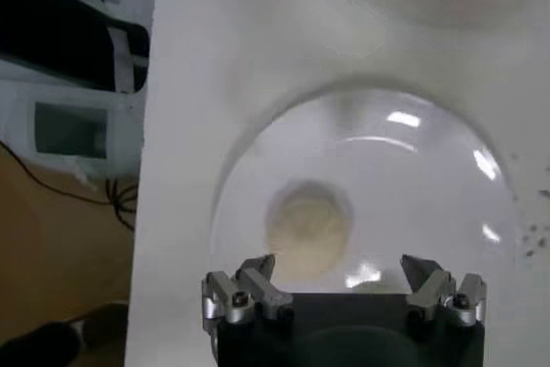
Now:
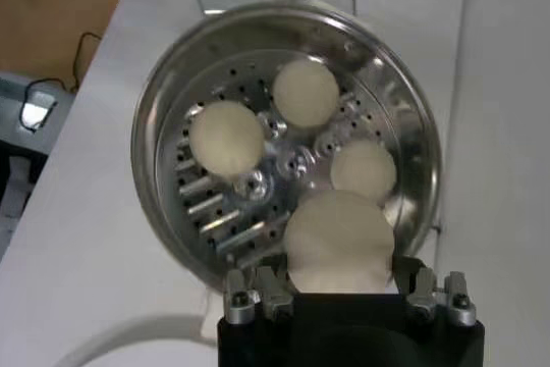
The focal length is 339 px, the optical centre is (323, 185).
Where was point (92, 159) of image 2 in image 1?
out of view
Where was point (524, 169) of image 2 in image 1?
out of view
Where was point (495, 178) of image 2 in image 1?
out of view
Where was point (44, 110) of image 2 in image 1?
out of view
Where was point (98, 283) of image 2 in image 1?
[259, 48]
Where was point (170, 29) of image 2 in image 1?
out of view
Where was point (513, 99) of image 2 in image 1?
out of view
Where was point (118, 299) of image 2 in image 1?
[286, 63]
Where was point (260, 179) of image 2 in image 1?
out of view
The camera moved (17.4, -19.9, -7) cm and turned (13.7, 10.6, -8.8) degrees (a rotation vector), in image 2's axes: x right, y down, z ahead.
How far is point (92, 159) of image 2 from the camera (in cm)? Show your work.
Same point in image 1: out of view, so can't triangulate
Depth: about 46.4 cm
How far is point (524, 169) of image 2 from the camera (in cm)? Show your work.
Same point in image 1: out of view, so can't triangulate
Depth: about 46.0 cm
